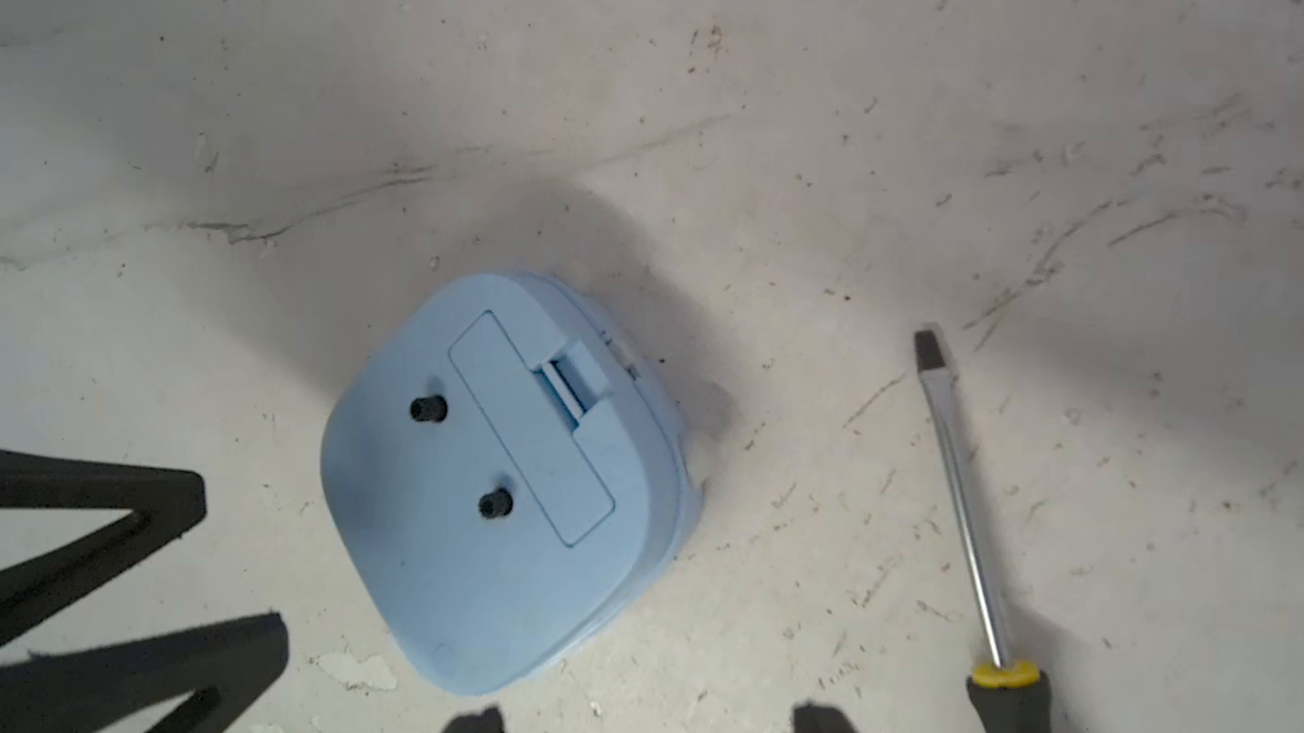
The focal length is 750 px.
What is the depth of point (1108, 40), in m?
0.175
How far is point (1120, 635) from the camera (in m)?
0.170
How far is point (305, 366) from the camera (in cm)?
26.7
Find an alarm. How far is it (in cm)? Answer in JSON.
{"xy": [494, 530], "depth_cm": 18.8}
